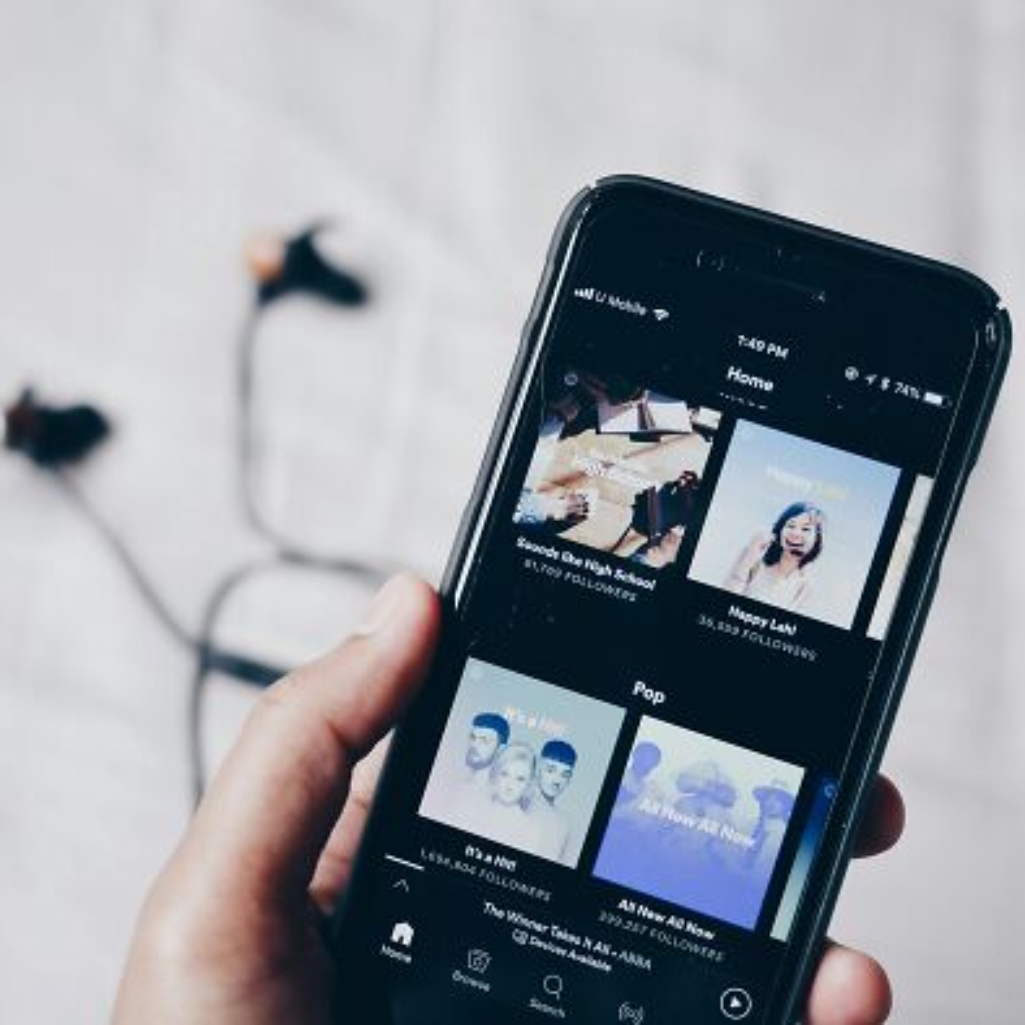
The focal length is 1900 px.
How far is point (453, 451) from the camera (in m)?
0.374
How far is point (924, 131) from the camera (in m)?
0.385
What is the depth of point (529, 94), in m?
0.385
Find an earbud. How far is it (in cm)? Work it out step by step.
Location: (300, 269)
Edges: (243, 251), (368, 292)
Apparent size = √((368 - 243)² + (292 - 251)²) = 132 px
Real size ≈ 2.6 cm
Distance = focal length · real size / apparent size = 1900 · 2.6 / 132 = 37.4 cm
